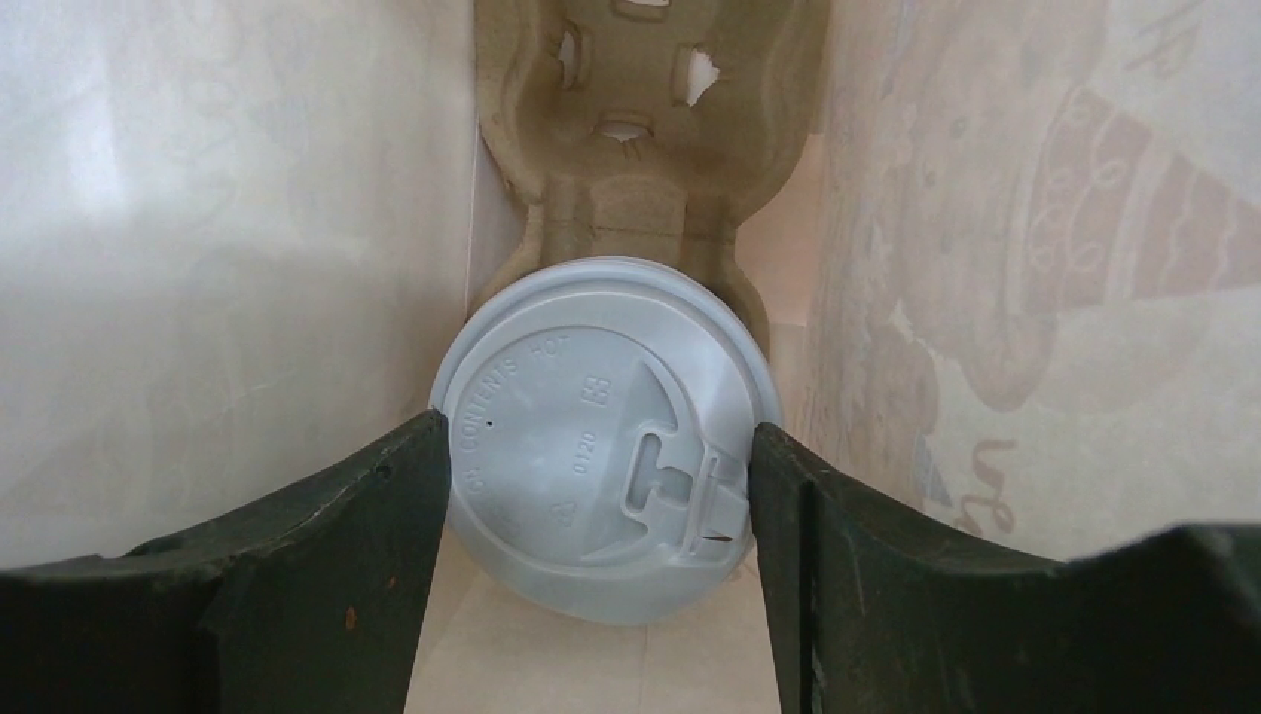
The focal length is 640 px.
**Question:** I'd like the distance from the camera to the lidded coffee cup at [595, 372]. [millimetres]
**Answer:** 139mm

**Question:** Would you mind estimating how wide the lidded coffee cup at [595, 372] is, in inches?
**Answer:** 2.8in

